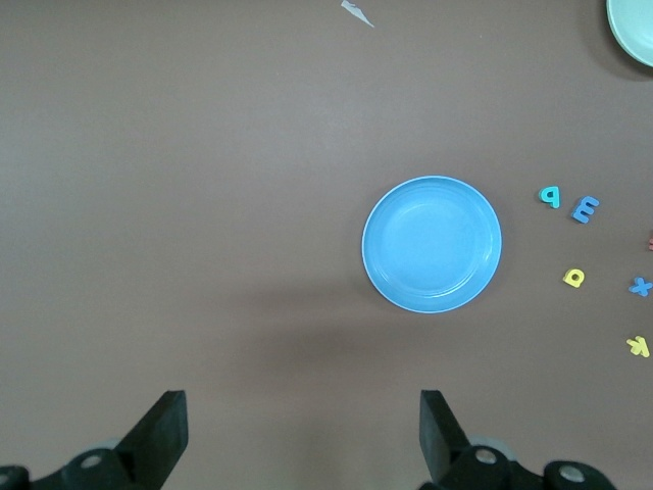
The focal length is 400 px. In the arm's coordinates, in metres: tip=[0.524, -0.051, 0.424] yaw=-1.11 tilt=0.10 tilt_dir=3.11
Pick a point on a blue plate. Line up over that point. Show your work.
Blue plate: pixel (432, 235)
Spot straight below the gripper: (336, 241)
Gap right in the picture: about 0.140 m
Gap up in the picture: about 0.007 m
Picture right, in the arm's axes = (cos(yaw), sin(yaw)) = (cos(-1.11), sin(-1.11)) = (0.445, -0.896)
Picture up, in the arm's axes = (-sin(yaw), cos(yaw)) = (0.896, 0.445)
Move = gap right * picture right + gap up * picture up = 0.140 * (0.445, -0.896) + 0.007 * (0.896, 0.445) = (0.069, -0.122) m
New position = tip + move = (0.524, -0.051) + (0.069, -0.122) = (0.593, -0.173) m
Length of the move = sqrt(0.069^2 + (-0.122)^2) = 0.140 m
Lined up already (within 0.02 m)? 0.140 >= 0.02, so no
